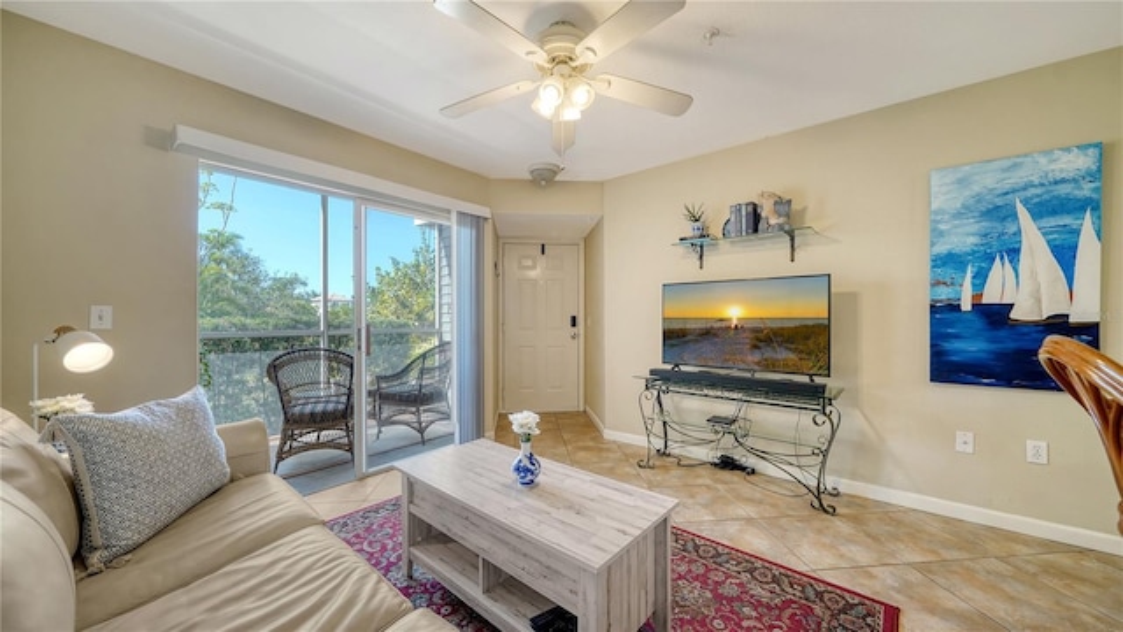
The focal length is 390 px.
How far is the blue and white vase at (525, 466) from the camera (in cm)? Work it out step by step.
Edges: (526, 441), (526, 486)
Real size ~ 18.3 cm
Size in the image = 486 - 441 = 45 px
Distance = focal length * real size / size in the image = 390 * 18.3 / 45 = 158.6 cm
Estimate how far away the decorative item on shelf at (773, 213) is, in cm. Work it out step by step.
Edges: (773, 191), (773, 231)
Real size ~ 27.7 cm
Size in the image = 231 - 191 = 40 px
Distance = focal length * real size / size in the image = 390 * 27.7 / 40 = 270.1 cm
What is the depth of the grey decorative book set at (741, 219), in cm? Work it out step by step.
Edges: (722, 225), (759, 225)
Real size ~ 26.9 cm
Size in the image = 759 - 722 = 37 px
Distance = focal length * real size / size in the image = 390 * 26.9 / 37 = 283.5 cm
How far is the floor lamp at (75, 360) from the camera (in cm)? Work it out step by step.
Edges: (32, 422), (113, 348)
Real size ~ 40.5 cm
Size in the image = sqrt((113 - 32)**2 + (422 - 348)**2) = 110 px
Distance = focal length * real size / size in the image = 390 * 40.5 / 110 = 143.6 cm
